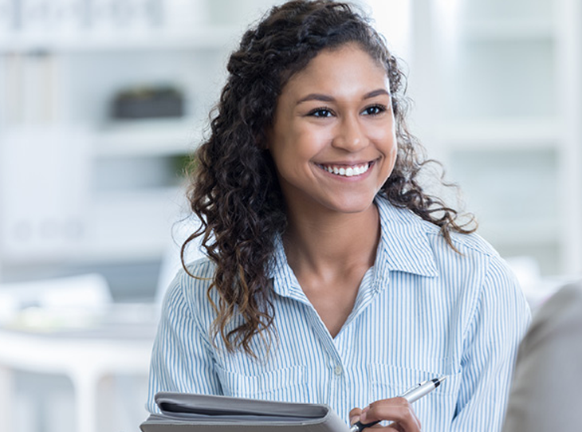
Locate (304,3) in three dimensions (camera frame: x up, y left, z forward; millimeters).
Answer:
(358, -22, 2598)

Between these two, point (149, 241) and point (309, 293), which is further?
point (149, 241)

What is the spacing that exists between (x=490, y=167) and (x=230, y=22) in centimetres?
145

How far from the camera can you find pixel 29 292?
5.72 meters

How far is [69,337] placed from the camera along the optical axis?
4.42m

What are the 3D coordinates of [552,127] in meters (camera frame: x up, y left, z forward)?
(0.43, -1.26, 7.42)

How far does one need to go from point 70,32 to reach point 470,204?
2.06 m

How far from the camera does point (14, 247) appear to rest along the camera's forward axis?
7.08 meters

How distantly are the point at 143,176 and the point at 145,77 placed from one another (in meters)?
0.47

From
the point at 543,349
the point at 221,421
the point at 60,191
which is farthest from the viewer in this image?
the point at 60,191

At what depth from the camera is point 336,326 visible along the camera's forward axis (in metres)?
2.59

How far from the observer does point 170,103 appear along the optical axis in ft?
23.5

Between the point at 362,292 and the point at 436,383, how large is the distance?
11.8 inches

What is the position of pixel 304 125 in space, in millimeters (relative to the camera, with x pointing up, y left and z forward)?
(147, -21, 2513)

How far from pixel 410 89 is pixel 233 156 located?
4518 mm

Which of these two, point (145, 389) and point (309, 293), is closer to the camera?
point (309, 293)

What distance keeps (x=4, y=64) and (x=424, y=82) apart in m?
1.93

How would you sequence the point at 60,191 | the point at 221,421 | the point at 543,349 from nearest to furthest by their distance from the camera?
the point at 543,349 → the point at 221,421 → the point at 60,191

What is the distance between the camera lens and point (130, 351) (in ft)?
14.3

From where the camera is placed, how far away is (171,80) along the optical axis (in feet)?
24.1

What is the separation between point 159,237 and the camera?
7.25 metres

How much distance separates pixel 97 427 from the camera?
4341 millimetres

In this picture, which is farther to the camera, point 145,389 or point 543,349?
point 145,389
